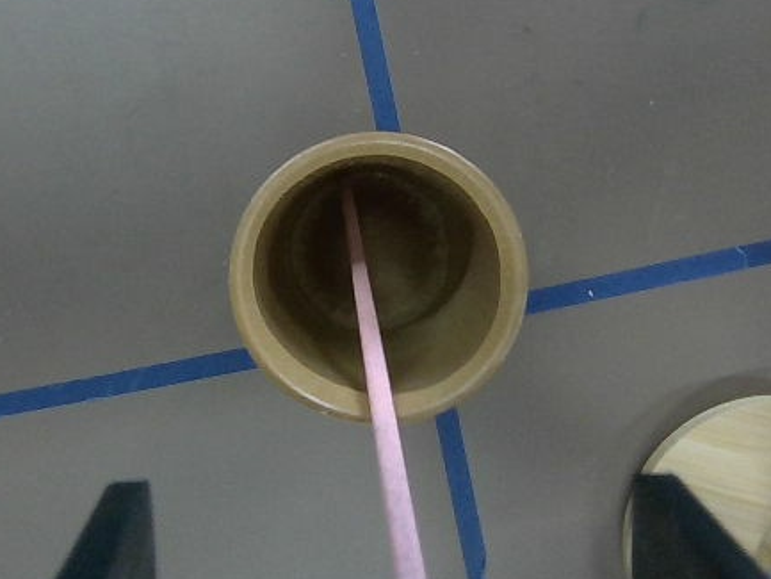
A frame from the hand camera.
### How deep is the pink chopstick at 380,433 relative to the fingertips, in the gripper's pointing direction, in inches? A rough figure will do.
2 in

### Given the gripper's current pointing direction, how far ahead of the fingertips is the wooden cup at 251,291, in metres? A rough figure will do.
0.07 m

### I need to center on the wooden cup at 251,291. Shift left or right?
left

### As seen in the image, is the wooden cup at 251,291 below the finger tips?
no

